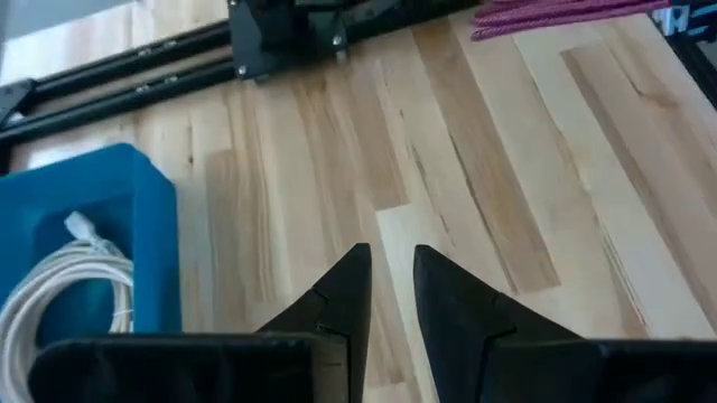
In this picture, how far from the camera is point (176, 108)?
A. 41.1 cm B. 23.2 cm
A.

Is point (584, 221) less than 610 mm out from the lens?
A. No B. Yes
B.

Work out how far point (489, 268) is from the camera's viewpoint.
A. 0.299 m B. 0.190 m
A.

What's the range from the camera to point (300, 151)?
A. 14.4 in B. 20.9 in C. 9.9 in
A.

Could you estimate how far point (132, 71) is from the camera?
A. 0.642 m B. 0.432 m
B.

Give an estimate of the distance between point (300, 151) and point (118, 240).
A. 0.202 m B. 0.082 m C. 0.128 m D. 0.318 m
A.

